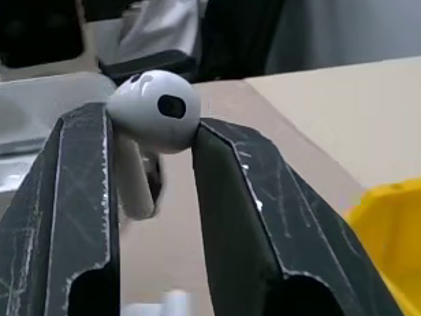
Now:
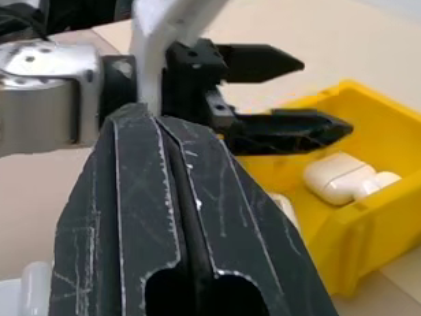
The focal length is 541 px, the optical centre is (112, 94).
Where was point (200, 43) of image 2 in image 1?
moved
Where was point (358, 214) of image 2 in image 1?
out of view
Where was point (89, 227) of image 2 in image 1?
on the gripper
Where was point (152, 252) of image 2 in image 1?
on the gripper
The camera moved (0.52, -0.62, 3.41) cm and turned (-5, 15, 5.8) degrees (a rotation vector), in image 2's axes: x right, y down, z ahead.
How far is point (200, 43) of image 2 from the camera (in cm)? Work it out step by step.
Same point in image 1: it moved, so can't triangulate
Depth ~ 28.5 cm
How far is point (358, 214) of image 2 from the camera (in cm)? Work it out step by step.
Same point in image 1: out of view, so can't triangulate
Depth ~ 29.6 cm
